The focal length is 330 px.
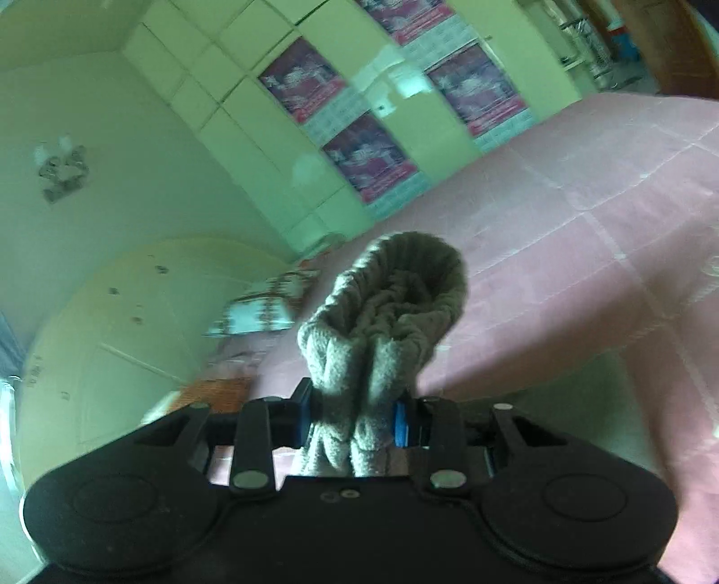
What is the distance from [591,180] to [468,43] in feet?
4.62

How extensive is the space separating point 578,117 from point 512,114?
0.82 meters

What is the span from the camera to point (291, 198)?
2.05 metres

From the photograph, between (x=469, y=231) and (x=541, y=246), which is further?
(x=469, y=231)

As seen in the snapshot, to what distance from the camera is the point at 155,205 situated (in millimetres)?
1445

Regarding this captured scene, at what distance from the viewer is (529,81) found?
4.334 ft

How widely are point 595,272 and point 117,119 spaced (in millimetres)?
2278

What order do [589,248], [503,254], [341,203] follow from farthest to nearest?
[341,203] > [503,254] > [589,248]

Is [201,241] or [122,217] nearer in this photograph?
[122,217]

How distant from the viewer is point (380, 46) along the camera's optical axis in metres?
1.41

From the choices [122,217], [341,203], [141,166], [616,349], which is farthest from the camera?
[341,203]

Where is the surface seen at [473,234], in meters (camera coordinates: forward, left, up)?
(0.692, -0.264, 0.157)

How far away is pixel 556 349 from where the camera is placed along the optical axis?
1.060ft

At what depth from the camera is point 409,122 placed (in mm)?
1637

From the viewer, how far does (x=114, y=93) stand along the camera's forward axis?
1405 millimetres

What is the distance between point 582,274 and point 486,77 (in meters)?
1.60

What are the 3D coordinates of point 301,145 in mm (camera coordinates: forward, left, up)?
(1839, 314, 966)

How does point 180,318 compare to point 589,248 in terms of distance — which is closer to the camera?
point 589,248

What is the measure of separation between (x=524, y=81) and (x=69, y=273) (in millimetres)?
2347

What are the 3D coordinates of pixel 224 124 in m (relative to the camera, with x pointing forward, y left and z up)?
(1.824, 0.836, 1.176)

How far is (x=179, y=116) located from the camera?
1.82m

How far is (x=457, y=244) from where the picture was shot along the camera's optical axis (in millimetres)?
710

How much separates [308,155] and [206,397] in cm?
157.5
